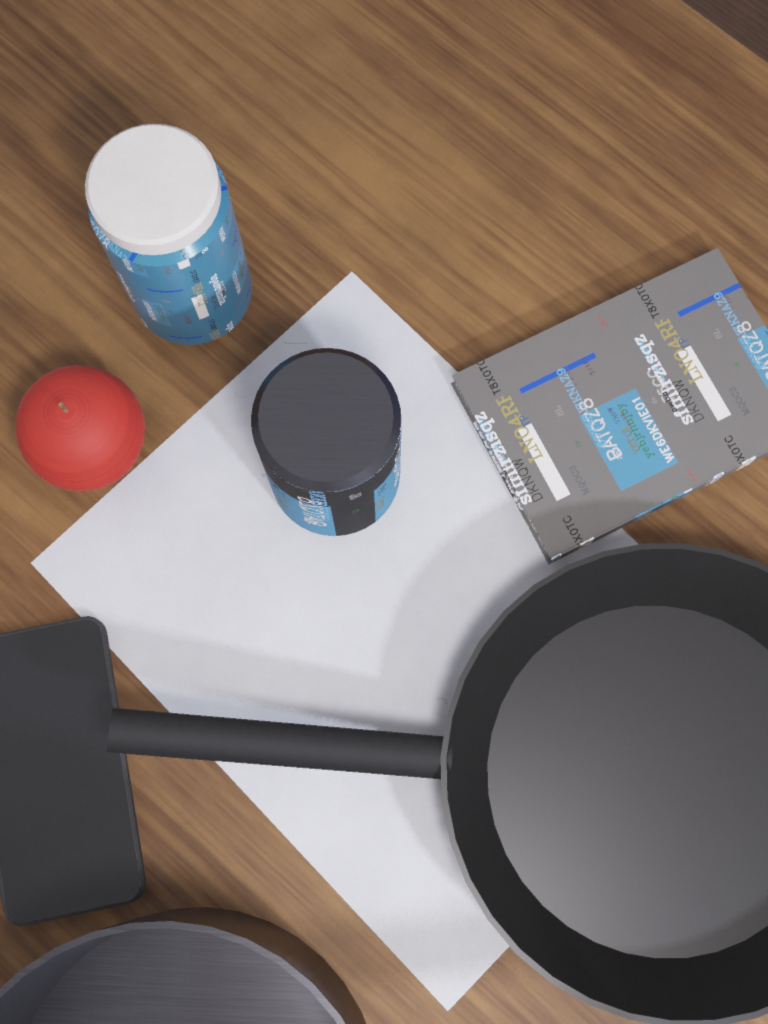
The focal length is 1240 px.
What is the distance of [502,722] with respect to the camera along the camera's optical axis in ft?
2.212

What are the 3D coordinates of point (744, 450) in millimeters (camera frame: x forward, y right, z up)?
(698, 203, 35)

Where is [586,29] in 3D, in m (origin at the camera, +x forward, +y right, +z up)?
(0.776, 0.127, 0.303)

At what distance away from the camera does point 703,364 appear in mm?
710

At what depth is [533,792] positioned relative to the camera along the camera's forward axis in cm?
66.5

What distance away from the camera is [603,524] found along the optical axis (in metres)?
0.688

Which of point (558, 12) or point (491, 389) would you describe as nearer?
point (491, 389)

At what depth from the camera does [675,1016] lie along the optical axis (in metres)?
0.603

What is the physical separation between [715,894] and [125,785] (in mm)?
318

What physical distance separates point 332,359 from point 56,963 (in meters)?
0.318

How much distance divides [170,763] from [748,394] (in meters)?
0.384

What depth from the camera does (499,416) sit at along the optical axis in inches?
27.68

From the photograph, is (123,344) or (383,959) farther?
(123,344)

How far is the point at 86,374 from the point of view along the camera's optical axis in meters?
0.666

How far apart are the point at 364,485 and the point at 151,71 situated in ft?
1.105

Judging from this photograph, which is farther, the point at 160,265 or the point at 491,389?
the point at 491,389

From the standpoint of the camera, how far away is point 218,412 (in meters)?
0.720
